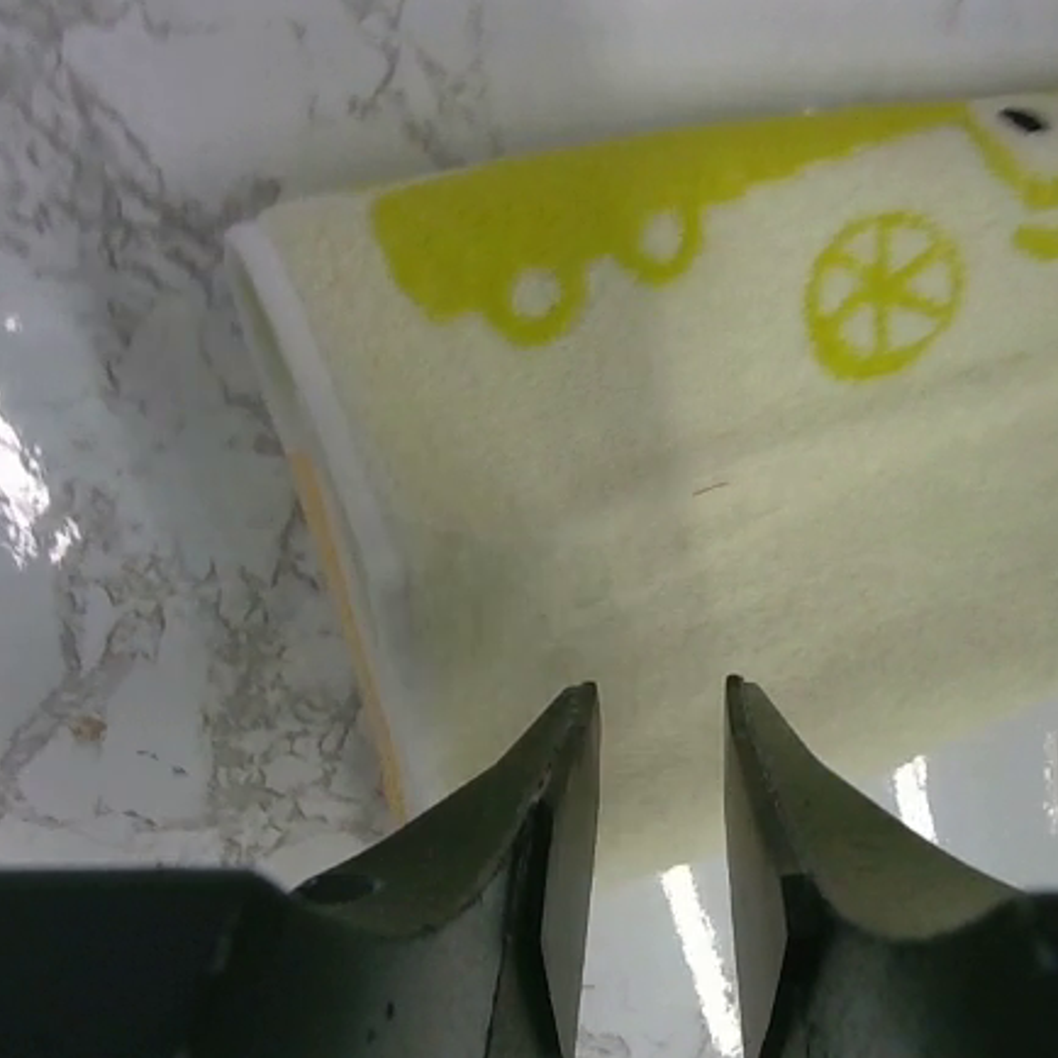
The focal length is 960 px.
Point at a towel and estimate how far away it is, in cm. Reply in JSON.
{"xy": [888, 413], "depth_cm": 17.9}
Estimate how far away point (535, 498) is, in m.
0.153
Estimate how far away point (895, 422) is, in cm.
18.1
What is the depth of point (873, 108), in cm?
16.4
